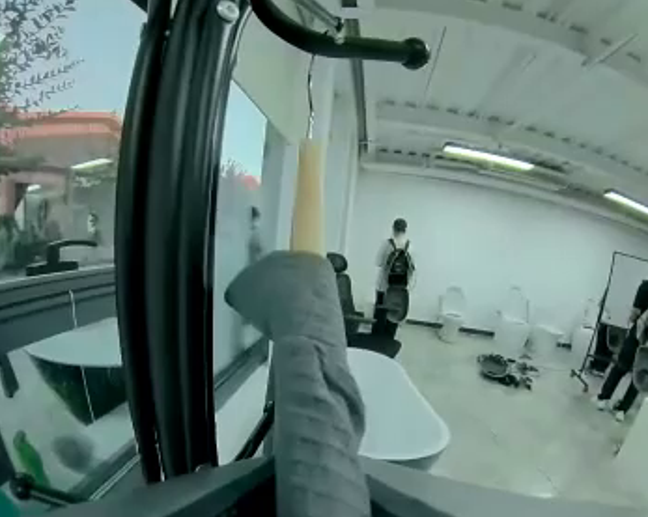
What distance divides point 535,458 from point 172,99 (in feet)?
7.95

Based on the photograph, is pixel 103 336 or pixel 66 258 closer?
pixel 66 258

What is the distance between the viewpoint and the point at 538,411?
1.99 m

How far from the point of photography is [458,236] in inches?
164.91

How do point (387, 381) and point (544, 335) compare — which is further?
point (544, 335)

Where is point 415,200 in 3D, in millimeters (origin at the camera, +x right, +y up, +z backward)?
(1381, 906, -4281)

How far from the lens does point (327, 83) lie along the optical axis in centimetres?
152.8

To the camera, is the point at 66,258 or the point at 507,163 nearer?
the point at 66,258

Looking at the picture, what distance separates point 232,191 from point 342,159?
1.56m

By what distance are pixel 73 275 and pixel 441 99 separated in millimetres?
3352

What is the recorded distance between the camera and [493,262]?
13.487 feet

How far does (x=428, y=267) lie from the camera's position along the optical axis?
4.29 m

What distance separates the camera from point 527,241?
157.44 inches

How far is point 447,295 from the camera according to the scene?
408.7 centimetres

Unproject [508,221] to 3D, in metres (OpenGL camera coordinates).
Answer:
(2.842, 0.674, -4.044)

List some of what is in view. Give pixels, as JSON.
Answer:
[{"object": "grey fabric", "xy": [324, 463]}, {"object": "rack pole", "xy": [170, 221]}]

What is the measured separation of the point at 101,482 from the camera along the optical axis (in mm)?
539
